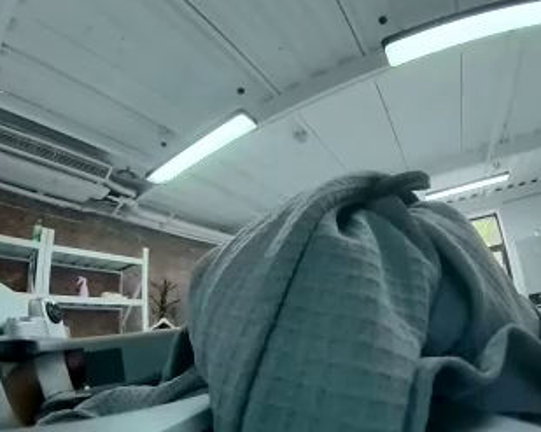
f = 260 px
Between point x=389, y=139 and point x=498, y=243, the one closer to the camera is point x=389, y=139.
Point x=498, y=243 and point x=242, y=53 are 5.0 metres apart.
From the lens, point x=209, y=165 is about 3.1 metres away.
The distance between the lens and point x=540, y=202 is 3.3 metres.
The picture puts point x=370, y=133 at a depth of 2.6 metres.
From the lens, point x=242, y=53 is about 1.8 metres away.
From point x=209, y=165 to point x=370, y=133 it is 1.8 metres.
